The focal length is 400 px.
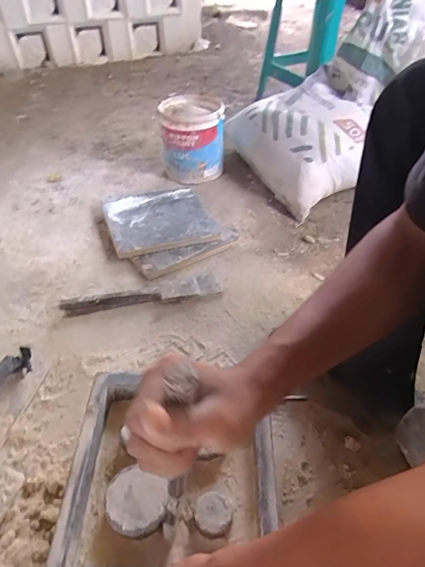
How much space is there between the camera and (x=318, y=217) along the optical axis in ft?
3.466

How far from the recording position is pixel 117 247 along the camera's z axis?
89.1 cm

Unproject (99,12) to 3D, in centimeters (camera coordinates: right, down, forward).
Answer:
(-57.3, -137.7, 207.4)

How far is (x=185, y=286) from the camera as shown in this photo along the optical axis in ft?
2.708

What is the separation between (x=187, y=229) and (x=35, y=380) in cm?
47.0

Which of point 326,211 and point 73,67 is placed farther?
point 73,67

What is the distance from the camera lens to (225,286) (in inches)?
33.30

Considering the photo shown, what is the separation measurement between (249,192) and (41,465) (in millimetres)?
850

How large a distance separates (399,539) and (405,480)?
1.48 inches

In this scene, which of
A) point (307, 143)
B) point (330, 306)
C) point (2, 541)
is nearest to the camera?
point (330, 306)

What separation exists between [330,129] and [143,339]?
0.704 metres

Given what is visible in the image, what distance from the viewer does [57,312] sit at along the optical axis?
79.1cm

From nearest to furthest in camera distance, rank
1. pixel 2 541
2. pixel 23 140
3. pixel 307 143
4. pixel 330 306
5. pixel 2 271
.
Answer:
pixel 330 306, pixel 2 541, pixel 2 271, pixel 307 143, pixel 23 140

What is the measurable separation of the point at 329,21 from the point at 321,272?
3.161 feet

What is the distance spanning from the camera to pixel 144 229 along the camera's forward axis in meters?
0.954

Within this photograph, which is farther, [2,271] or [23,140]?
[23,140]

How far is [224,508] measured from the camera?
1.430 ft

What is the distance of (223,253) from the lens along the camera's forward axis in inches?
36.91

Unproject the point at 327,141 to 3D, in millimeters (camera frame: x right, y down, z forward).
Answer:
(287, -354, 1009)

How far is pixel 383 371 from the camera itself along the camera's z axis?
57.2 centimetres

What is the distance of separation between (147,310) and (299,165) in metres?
0.541

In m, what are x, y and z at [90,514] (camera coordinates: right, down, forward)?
(-0.141, 0.267, 0.452)

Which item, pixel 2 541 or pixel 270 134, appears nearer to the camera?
pixel 2 541
